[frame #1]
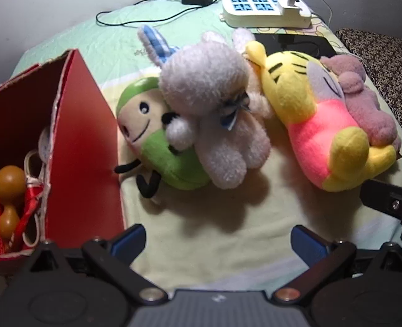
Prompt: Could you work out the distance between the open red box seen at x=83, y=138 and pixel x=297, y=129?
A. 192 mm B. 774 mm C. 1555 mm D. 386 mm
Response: A.

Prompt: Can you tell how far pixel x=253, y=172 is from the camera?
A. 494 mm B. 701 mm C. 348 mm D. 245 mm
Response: D.

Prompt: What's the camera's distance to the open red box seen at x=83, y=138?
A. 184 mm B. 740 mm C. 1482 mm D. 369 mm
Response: A.

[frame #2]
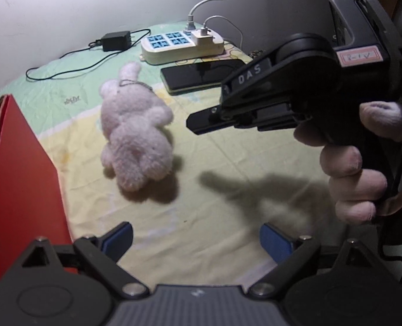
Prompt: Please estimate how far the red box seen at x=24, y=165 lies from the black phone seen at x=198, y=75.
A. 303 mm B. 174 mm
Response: A.

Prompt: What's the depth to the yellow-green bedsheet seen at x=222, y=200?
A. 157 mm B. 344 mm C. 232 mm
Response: C.

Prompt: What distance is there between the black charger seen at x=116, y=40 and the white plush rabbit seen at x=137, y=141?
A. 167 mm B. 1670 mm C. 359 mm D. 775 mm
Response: C.

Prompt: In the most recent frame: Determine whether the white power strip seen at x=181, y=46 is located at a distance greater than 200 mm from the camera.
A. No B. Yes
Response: B.

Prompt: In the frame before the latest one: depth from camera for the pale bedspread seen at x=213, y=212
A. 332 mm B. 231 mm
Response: B.

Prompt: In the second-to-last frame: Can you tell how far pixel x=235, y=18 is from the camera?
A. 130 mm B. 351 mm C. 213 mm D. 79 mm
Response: B.

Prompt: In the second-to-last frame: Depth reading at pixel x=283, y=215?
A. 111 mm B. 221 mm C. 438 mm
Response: B.

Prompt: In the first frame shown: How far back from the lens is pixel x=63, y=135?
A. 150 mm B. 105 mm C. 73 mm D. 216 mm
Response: A.

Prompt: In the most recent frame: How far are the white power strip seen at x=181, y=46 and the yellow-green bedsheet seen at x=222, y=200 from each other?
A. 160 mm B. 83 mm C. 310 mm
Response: C.

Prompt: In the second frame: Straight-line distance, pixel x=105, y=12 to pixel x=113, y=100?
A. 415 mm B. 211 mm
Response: A.

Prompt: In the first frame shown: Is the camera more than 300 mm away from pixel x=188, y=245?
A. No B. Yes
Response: A.

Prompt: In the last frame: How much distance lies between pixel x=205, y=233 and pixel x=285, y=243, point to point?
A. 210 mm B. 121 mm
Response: B.

